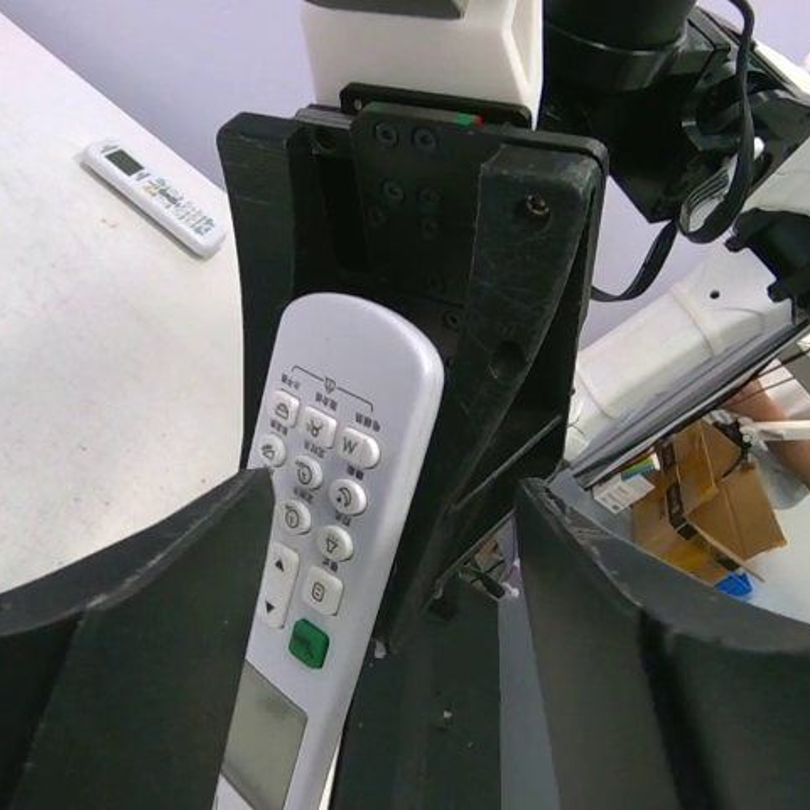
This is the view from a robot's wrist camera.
1. If the display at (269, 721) were shoved to the right across the picture, would it head toward the edge or the middle?
the middle
2. Pushing the display from its left side in the image, would it travel toward the edge or the middle of the photo?
the middle
